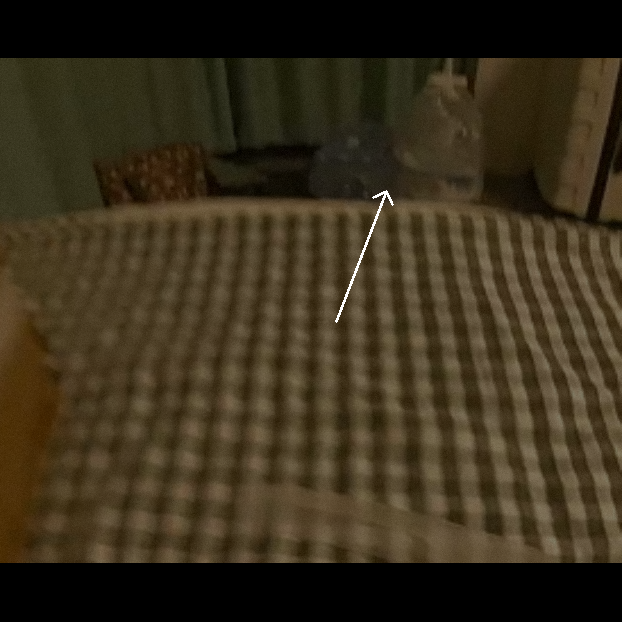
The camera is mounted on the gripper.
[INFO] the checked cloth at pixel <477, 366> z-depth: 34.3 cm.
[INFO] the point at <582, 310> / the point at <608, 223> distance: 140.8 cm.
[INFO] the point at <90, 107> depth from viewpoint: 131.8 cm.
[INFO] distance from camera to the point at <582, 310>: 37.9 cm.
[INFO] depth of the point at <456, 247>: 42.4 cm.
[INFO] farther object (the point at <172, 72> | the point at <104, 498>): The point at <172, 72>.
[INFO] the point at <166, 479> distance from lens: 29.4 cm.
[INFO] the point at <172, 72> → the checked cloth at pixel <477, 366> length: 170.3 cm.
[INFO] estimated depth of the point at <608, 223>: 157.4 cm.
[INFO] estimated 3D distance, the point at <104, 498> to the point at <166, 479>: 3.7 cm.
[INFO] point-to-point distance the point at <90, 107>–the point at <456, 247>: 120.8 cm.
